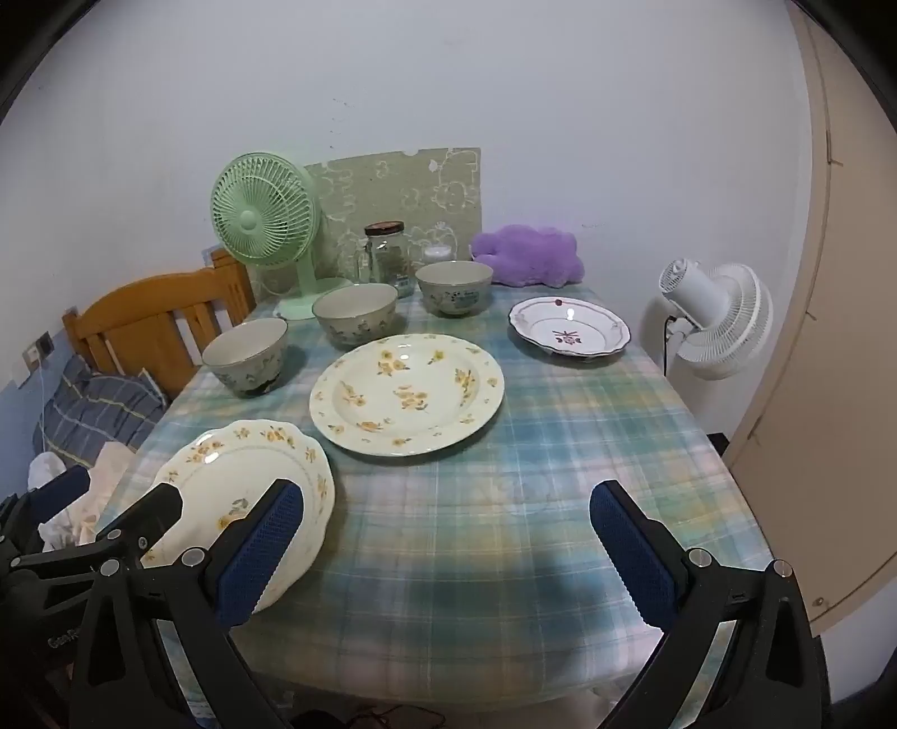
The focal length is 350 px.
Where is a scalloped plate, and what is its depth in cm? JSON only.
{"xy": [406, 393], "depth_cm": 38.9}
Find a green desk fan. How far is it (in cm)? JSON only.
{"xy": [266, 208], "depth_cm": 43.0}
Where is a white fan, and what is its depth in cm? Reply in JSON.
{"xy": [727, 304], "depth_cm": 53.8}
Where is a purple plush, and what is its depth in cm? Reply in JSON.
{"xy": [521, 254], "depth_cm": 61.8}
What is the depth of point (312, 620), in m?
0.191
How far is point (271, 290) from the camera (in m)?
0.740
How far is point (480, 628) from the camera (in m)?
0.188
